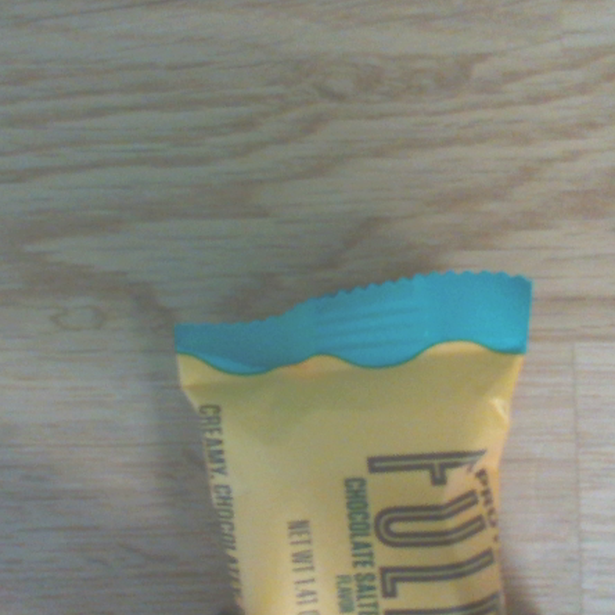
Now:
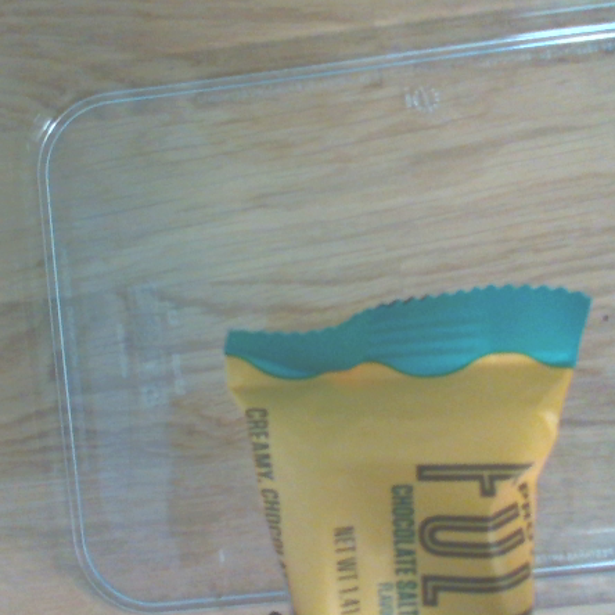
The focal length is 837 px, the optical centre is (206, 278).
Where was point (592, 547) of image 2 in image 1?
out of view
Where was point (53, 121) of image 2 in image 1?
out of view
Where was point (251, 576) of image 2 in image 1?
out of view
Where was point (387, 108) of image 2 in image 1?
out of view
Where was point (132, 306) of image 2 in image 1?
out of view
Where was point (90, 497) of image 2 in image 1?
out of view
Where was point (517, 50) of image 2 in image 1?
out of view
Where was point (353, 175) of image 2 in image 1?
out of view
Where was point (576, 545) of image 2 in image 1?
out of view
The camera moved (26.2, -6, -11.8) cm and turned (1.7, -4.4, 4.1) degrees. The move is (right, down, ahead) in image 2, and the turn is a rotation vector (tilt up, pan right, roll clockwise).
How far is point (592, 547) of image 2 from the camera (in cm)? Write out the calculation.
Same point in image 1: out of view, so can't triangulate
Estimated depth: about 23.6 cm
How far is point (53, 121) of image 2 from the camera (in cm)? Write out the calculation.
Same point in image 1: out of view, so can't triangulate
Estimated depth: about 25.5 cm
